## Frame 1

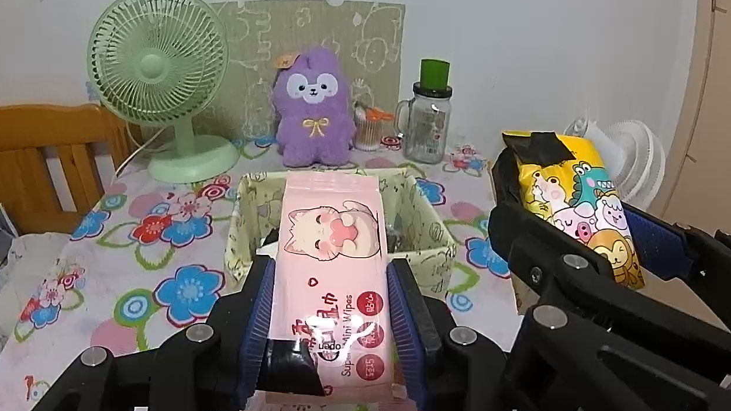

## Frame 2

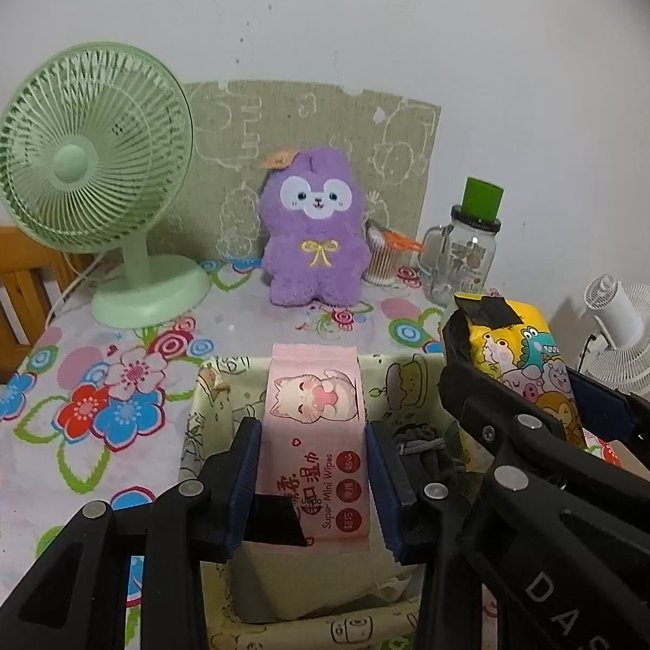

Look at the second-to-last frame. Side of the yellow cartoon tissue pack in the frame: right.
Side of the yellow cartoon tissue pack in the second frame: right.
